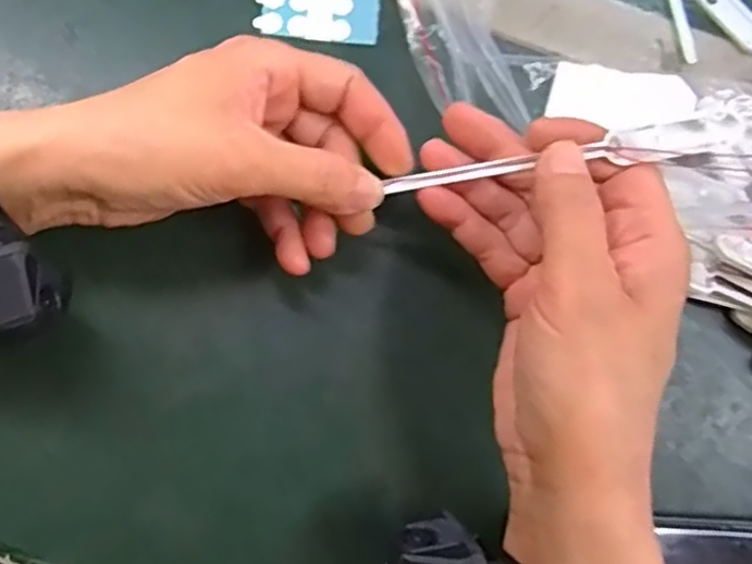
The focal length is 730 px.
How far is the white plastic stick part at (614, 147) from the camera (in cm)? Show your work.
Edge pixels: (384, 196), (721, 121)
True size ≈ 12.9 cm
Apparent size = √((721 - 384)² + (196 - 121)²) = 345 px
Distance = focal length · true size / apparent size = 730 · 12.9 / 345 = 27.3 cm
